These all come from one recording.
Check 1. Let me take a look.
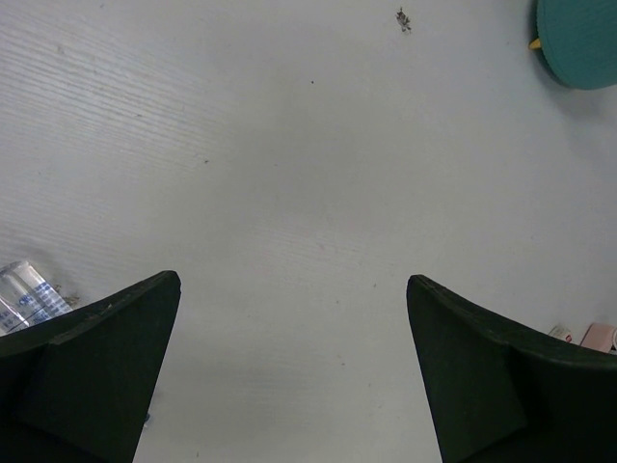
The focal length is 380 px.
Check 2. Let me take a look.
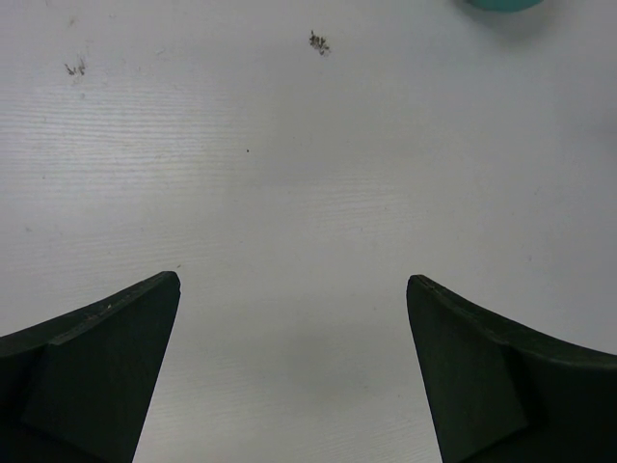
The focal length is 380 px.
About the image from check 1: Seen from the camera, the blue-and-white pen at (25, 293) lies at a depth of 0.216 meters.
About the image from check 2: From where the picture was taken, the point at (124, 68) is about 0.294 meters away.
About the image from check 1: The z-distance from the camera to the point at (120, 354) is 0.103 meters.
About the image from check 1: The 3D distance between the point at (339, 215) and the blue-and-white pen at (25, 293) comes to 0.224 meters.
